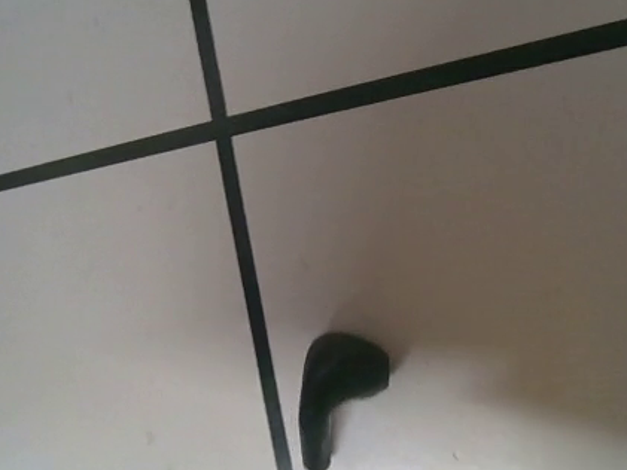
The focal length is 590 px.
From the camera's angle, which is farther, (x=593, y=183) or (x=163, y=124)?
(x=163, y=124)

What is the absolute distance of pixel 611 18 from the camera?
0.095m

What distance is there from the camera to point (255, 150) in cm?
12.0

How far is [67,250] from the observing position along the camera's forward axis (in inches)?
5.57

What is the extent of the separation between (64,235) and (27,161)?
20 millimetres

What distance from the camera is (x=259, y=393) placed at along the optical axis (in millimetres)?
126

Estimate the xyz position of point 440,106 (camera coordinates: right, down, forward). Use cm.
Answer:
(2.2, -2.2, 10.6)

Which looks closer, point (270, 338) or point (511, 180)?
point (511, 180)

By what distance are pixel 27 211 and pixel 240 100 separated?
6.5 centimetres

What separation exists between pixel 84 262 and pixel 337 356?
0.067 m

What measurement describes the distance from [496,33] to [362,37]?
23 mm

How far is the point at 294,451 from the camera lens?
0.410 ft

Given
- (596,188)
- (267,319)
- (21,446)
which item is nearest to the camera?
(596,188)

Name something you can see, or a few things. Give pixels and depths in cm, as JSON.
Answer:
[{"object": "black earbud", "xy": [340, 375], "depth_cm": 11.4}, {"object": "worktop", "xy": [542, 226], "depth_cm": 10.2}]

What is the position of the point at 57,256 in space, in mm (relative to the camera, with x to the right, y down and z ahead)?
(-63, 5, 143)

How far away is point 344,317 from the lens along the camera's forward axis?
0.117 metres

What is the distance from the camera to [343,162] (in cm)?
11.3

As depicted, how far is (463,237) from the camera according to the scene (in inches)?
4.20
